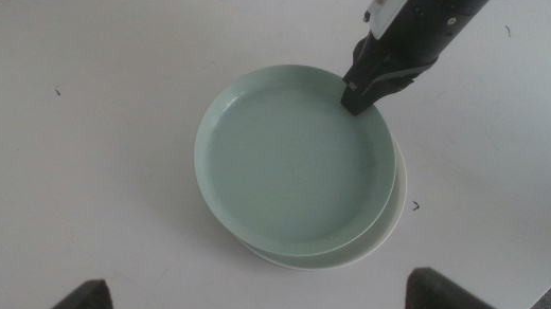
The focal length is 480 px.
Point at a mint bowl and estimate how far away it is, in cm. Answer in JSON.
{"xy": [286, 157], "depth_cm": 43.8}
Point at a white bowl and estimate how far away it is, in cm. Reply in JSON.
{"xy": [393, 210], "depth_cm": 43.4}
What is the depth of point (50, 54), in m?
0.55
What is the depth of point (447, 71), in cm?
52.8
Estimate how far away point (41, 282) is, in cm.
43.4
